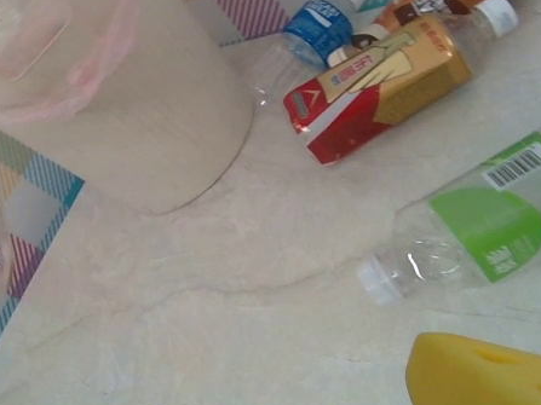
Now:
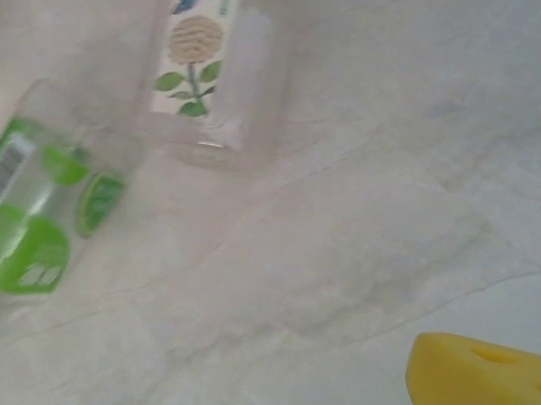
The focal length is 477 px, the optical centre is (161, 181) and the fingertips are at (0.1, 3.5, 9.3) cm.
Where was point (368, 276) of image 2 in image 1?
out of view
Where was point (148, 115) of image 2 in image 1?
out of view
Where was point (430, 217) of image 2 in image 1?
out of view
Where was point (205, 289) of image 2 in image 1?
out of view
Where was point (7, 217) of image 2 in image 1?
[506, 201]
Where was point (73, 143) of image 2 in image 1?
out of view
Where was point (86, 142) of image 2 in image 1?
out of view
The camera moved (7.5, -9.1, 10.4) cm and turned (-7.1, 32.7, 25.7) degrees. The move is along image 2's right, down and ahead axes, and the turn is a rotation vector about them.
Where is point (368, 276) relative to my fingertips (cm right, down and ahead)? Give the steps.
Match in image 1: out of view, so can't triangulate
Estimated depth ≈ 20.9 cm
Right of the camera = (x - centre x) * depth / focal length = (368 - 161) * 20.9 / 477 = 9.1 cm
Down from the camera = (y - centre y) * depth / focal length = (276 - 181) * 20.9 / 477 = 4.2 cm
Offset = (right, down, depth) - fingertips = (9.1, 4.2, 20.9) - (0.1, 3.5, 9.3) = (9.0, 0.7, 11.6) cm
Between the fingers? no
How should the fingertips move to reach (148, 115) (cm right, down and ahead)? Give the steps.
Match in image 1: out of view, so can't triangulate
Estimated depth ≈ 20.2 cm
Right of the camera = (x - centre x) * depth / focal length = (148 - 161) * 20.2 / 477 = -0.6 cm
Down from the camera = (y - centre y) * depth / focal length = (115 - 181) * 20.2 / 477 = -2.8 cm
Offset = (right, down, depth) - fingertips = (-0.6, -2.8, 20.2) - (0.1, 3.5, 9.3) = (-0.7, -6.3, 10.9) cm
Between the fingers? no
